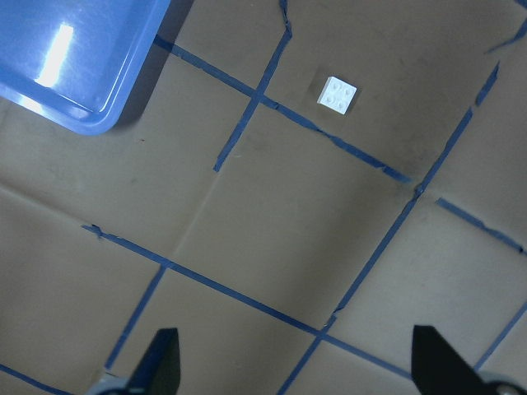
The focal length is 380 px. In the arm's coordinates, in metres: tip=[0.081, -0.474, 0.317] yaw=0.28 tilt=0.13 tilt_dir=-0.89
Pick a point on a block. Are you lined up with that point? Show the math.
Block: pixel (338, 94)
Spot straight below the gripper: (261, 188)
Offset right in the picture: about 0.090 m
Offset up in the picture: about 0.113 m
Picture right, in the arm's axes = (cos(yaw), sin(yaw)) = (cos(0.28), sin(0.28)) = (0.961, 0.276)
Picture up, in the arm's axes = (-sin(yaw), cos(yaw)) = (-0.276, 0.961)
Move = offset right * picture right + offset up * picture up = 0.090 * (0.961, 0.276) + 0.113 * (-0.276, 0.961) = (0.055, 0.133) m
Target = tip + move = (0.081, -0.474) + (0.055, 0.133) = (0.136, -0.341) m
Distance to move = sqrt(0.055^2 + 0.133^2) = 0.144 m
Lined up (within 0.02 m)? 0.144 >= 0.02, so no
